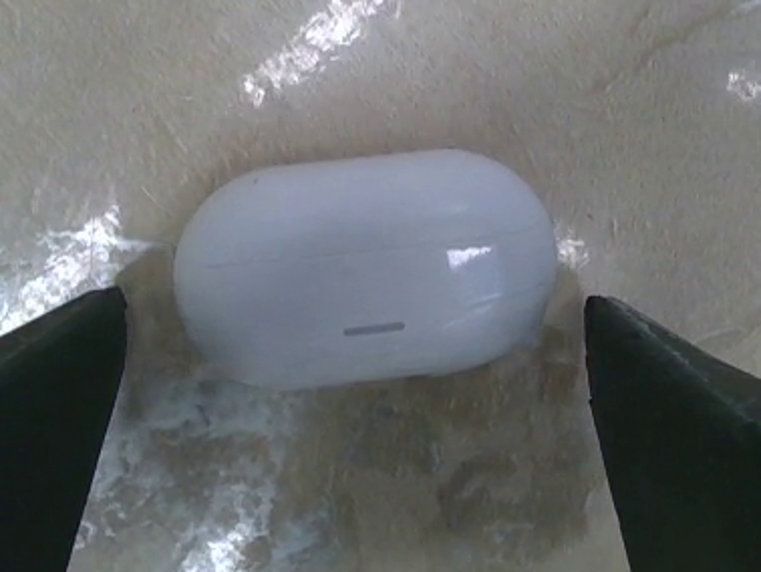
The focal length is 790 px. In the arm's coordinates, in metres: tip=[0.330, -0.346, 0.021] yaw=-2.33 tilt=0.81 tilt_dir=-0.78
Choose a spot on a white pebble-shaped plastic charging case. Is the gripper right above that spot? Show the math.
White pebble-shaped plastic charging case: pixel (371, 268)
Where the gripper would land: (352, 309)
Gap right in the picture ≈ 0.003 m
Gap up in the picture ≈ 0.010 m
Picture right, in the arm's axes = (cos(yaw), sin(yaw)) = (cos(-2.33), sin(-2.33)) = (-0.688, -0.725)
Picture up, in the arm's axes = (-sin(yaw), cos(yaw)) = (0.725, -0.688)
Move = gap right × picture right + gap up × picture up = 0.003 × (-0.688, -0.725) + 0.010 × (0.725, -0.688) = (0.005, -0.009) m
Target = tip + move = (0.330, -0.346) + (0.005, -0.009) = (0.335, -0.355) m
Distance to move = √(0.005² + (-0.009)²) = 0.010 m
Lined up (within 0.02 m)? 0.010 < 0.02, so yes
